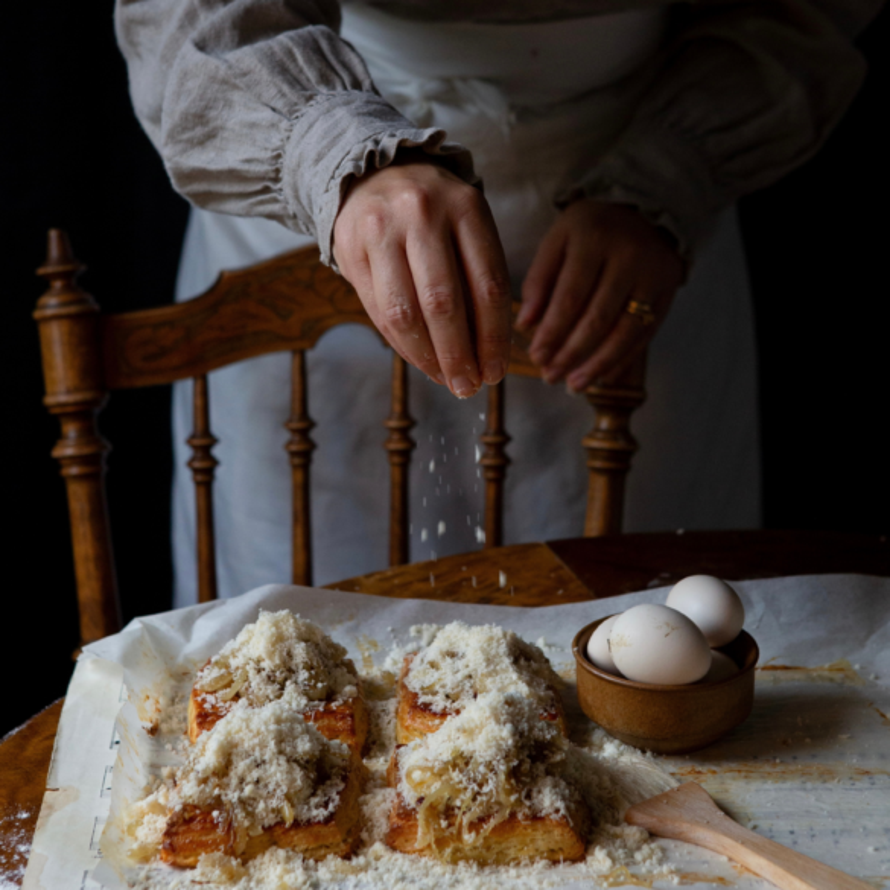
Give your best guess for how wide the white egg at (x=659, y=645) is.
Roughly 43 mm.
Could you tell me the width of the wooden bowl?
Roughly 98 mm.
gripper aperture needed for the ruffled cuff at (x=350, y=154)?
Roughly 103 mm.
